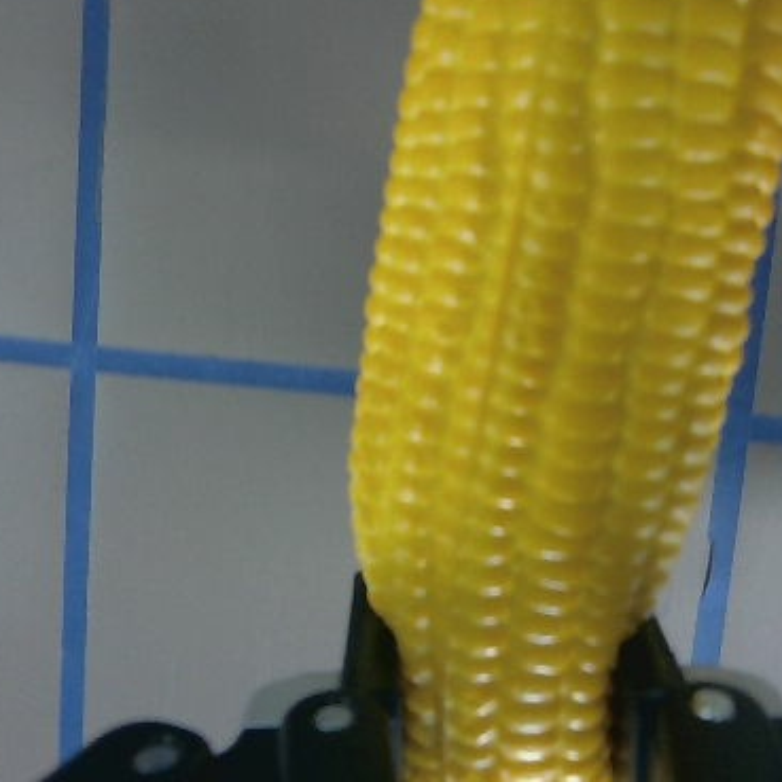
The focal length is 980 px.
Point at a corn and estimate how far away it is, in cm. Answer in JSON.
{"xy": [600, 98], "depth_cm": 10.9}
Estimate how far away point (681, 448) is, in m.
0.121
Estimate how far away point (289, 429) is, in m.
0.355
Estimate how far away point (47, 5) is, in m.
0.342
